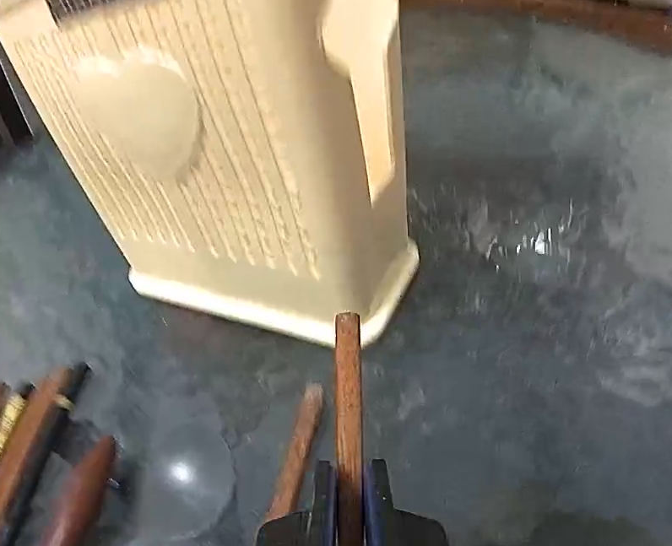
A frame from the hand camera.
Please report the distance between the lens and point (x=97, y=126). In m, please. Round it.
0.17 m
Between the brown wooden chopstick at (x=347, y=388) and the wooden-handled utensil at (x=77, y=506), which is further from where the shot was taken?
the wooden-handled utensil
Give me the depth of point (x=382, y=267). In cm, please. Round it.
19 cm
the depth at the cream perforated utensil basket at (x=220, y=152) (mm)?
154 mm
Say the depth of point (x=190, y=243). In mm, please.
202 mm
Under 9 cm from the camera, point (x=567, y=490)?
no
